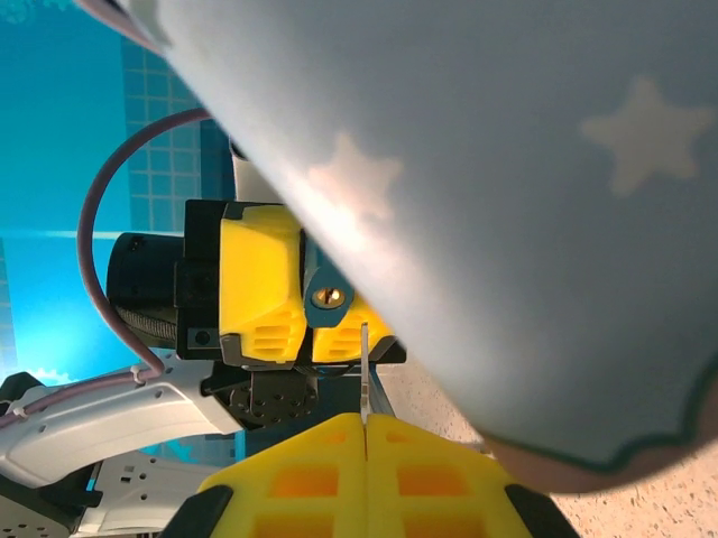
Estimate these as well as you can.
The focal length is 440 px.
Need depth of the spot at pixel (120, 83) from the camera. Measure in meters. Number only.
0.66

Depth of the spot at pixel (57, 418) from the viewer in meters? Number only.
0.32

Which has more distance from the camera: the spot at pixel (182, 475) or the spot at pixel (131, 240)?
spot at pixel (182, 475)

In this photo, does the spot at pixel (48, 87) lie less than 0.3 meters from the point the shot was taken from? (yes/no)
no

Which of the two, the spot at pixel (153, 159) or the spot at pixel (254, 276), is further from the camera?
spot at pixel (153, 159)

